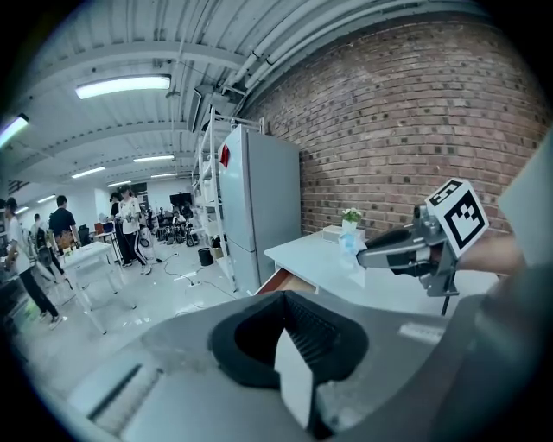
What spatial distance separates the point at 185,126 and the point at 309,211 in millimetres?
3239

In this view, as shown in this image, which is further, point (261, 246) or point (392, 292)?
point (261, 246)

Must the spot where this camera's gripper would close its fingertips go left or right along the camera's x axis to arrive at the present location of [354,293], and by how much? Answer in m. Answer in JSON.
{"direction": "right", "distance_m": 0.237}

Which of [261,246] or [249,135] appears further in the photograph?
[261,246]

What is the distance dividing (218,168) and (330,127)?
105.9 centimetres

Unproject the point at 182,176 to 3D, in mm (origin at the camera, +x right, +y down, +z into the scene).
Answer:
(-3442, -1664, 3856)

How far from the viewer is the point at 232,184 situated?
87.7cm

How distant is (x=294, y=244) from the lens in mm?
811

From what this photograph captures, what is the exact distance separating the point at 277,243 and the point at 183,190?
4.722m

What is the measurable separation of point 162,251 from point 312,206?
3466 millimetres

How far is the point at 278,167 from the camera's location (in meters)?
0.926

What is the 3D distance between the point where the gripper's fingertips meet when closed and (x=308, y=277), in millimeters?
417

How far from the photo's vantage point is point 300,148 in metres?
1.088

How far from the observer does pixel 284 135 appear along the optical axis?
1191mm

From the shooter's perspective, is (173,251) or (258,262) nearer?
(258,262)

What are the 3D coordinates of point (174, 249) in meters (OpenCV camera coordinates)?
(-2.539, 0.642, 2.600)

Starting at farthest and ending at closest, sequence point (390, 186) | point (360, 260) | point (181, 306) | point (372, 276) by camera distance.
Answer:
1. point (181, 306)
2. point (390, 186)
3. point (372, 276)
4. point (360, 260)

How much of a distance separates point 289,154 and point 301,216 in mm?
567

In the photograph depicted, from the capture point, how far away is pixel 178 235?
3136 millimetres

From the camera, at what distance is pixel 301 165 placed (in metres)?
1.123

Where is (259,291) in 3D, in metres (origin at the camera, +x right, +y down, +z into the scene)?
(-0.116, 0.392, 0.694)

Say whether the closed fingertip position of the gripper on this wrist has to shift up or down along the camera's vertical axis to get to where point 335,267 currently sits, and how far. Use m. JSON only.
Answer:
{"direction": "down", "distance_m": 0.138}

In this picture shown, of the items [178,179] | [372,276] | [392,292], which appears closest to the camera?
[392,292]

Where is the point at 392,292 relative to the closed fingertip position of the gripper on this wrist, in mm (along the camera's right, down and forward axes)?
(367, 176, 212)

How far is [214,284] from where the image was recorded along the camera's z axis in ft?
4.884

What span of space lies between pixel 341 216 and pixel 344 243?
2.744 ft

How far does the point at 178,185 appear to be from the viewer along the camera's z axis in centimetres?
384.0
